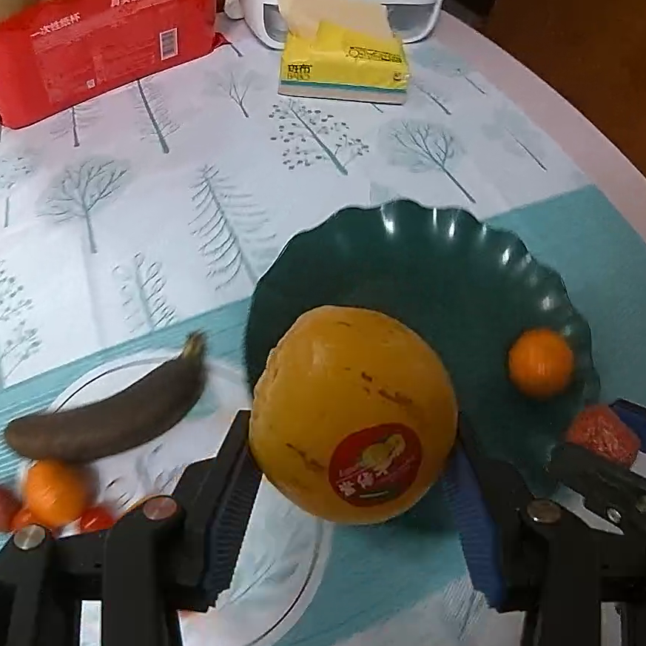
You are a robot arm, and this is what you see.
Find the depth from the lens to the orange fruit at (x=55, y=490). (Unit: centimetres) approximately 19.9 cm
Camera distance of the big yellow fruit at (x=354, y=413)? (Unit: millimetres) approximately 86 mm
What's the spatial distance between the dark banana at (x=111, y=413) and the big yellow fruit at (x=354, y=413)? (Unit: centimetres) approximately 20.3 cm
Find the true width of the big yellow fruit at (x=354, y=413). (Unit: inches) approximately 1.8 in
